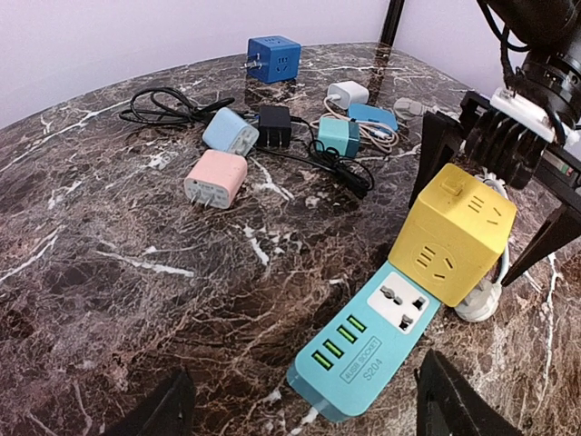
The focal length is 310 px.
In a depth map coloured red for near and blue for far, would the pink adapter be bluer than the blue cube at <273, 54>? Return JSON. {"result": "no"}
Suppose a hand presses on the camera-view left side of the pink adapter and shoves it sideways; will the pink adapter go away from the gripper or toward the gripper? Return JSON. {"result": "toward the gripper"}
When painting this scene from back to front, would the blue cube at <273, 54> be painted after the pink adapter? Return JSON. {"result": "no"}
